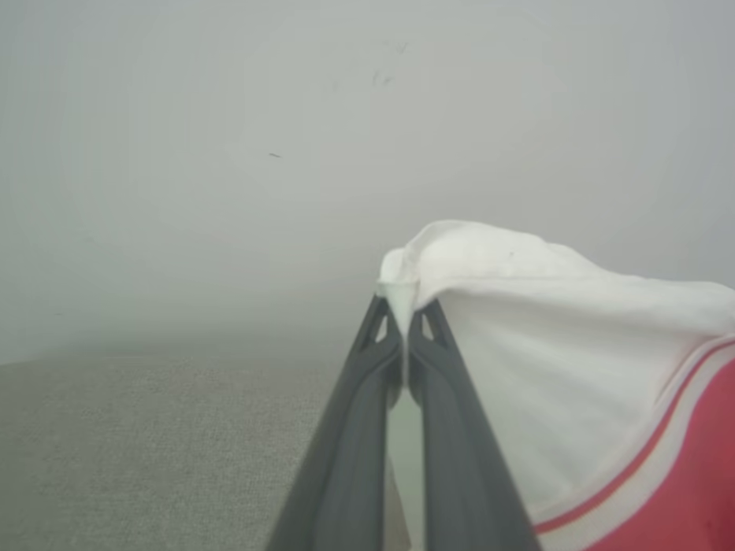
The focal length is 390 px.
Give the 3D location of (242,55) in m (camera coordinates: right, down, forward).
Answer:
(-0.122, -0.215, 0.381)

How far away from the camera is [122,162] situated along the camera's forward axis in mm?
439

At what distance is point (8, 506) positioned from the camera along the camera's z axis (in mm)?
265

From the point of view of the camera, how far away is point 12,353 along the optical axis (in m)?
0.577

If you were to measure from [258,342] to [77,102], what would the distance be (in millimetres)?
337

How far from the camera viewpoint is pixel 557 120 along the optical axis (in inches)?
15.69

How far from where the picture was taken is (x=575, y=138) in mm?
406

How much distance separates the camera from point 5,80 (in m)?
0.400

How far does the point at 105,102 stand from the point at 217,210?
14.7 cm

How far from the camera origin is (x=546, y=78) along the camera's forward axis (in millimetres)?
377

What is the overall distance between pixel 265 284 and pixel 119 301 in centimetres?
18.9

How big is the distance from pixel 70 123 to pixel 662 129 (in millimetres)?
648

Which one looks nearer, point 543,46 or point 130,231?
point 543,46

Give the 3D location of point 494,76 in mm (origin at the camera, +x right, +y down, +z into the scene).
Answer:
(131, -208, 380)

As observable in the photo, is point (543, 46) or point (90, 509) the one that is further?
point (543, 46)

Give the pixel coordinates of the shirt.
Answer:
(586, 370)

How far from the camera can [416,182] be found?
1.441ft
